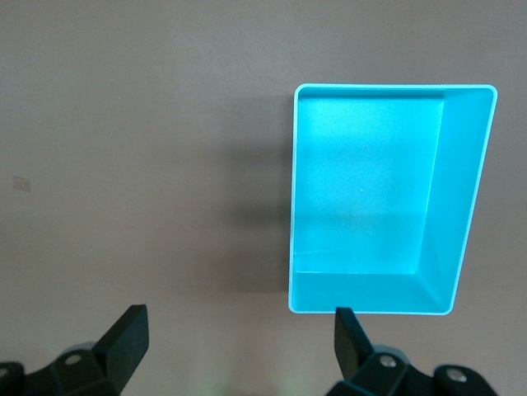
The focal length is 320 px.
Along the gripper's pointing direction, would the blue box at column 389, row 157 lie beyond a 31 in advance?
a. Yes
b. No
b.
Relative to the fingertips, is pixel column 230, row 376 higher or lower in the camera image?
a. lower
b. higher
a.
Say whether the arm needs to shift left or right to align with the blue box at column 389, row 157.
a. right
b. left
a.
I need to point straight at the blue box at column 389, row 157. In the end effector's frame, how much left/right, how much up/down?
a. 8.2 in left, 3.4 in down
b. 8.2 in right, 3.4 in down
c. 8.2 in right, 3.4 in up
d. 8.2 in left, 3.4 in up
c.
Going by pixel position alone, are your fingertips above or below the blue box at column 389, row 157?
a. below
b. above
a.
